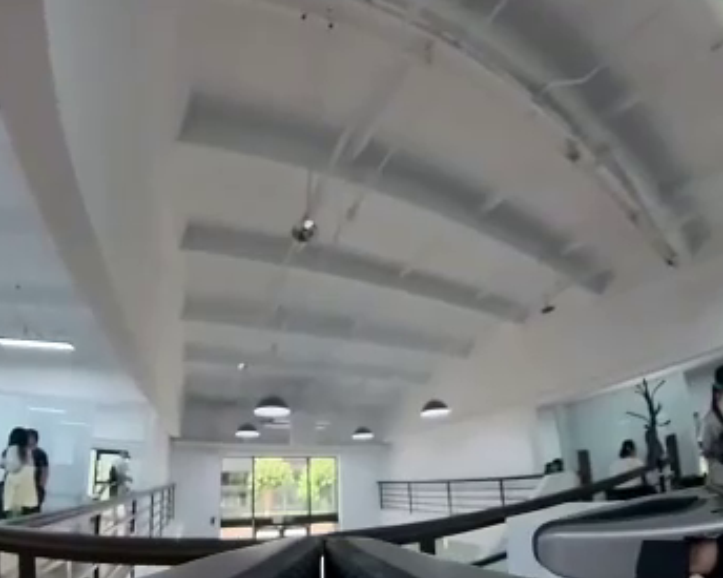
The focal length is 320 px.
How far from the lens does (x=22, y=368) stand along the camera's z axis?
3.44 meters

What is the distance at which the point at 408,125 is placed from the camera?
2.61 m

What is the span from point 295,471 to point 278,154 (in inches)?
241.57

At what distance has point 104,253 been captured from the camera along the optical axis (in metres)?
1.29

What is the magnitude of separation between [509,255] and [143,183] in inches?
162.00

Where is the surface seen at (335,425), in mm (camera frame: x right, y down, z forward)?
(-562, 3125, 6843)

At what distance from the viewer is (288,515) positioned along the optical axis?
537.7 cm

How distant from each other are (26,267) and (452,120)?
5117 mm

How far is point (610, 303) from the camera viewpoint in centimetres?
457.9

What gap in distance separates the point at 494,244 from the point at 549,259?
72.4 centimetres

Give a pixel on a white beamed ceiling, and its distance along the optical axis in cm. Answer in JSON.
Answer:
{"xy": [328, 120], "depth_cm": 253.6}

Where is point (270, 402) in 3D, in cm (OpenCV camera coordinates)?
(-126.5, 154.9, 409.0)

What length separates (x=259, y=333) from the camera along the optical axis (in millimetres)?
5056

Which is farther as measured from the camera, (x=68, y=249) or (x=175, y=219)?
(x=175, y=219)

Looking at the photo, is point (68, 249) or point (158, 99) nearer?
point (68, 249)

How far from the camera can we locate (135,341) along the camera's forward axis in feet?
6.59

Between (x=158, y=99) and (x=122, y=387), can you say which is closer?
(x=158, y=99)

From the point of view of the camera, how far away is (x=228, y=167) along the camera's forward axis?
9.195 feet
